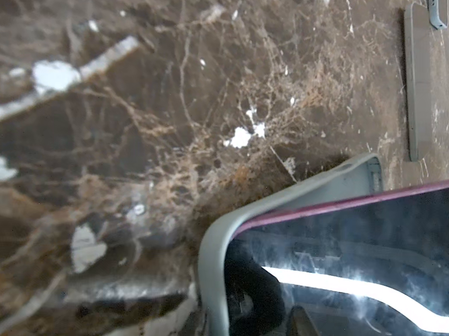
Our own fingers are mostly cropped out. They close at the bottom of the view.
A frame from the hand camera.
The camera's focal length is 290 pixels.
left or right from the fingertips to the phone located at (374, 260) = Right.
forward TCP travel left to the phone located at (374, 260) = 2.4 centimetres.
